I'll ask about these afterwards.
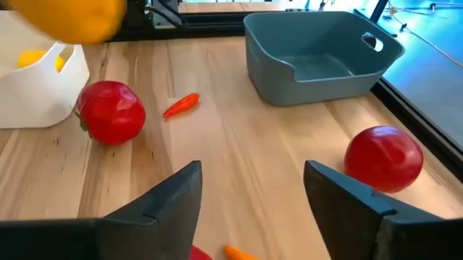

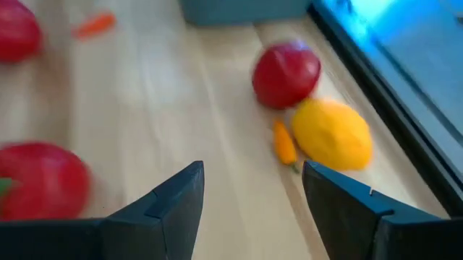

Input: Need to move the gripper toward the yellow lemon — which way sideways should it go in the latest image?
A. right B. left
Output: A
